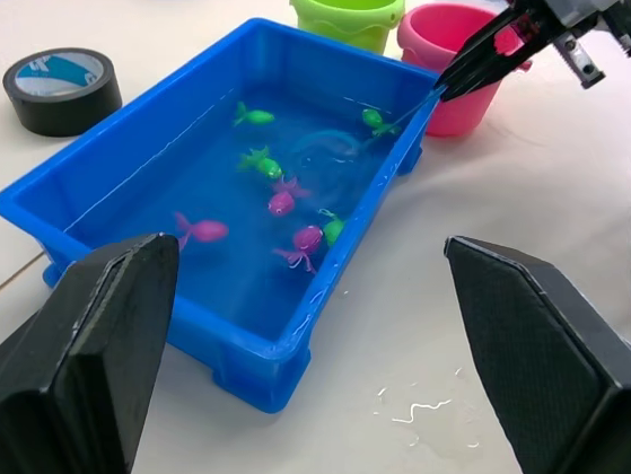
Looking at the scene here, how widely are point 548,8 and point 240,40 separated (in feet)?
0.801

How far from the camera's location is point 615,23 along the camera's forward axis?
26.3 centimetres

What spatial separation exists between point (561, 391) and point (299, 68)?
1.320 feet

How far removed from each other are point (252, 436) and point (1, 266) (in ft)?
0.673

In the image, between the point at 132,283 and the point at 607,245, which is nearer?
the point at 132,283

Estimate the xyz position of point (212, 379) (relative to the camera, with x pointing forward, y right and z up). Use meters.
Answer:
(0.264, -0.062, -0.084)

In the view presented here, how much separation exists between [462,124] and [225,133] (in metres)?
0.229

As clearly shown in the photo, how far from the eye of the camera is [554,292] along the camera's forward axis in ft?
0.225

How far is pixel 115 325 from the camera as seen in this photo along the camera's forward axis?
0.198ft

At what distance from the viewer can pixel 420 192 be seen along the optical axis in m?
0.390

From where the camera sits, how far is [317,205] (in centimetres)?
34.2

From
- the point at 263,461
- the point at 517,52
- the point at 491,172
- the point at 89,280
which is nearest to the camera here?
the point at 89,280

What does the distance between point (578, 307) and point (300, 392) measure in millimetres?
224

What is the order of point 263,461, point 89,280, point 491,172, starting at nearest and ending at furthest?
point 89,280 → point 263,461 → point 491,172

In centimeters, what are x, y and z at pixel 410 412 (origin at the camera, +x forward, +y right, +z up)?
(27.0, 5.6, -10.4)

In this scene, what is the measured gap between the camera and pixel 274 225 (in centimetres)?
32.4

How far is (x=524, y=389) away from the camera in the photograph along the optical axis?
0.236 ft

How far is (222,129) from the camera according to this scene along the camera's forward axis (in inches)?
15.51

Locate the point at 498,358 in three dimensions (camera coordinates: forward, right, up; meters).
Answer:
(0.080, 0.032, -0.021)

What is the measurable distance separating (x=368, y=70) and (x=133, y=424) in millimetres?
378

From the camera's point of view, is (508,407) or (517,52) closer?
(508,407)

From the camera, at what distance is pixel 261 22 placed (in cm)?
41.1

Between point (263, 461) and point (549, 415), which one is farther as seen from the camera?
point (263, 461)
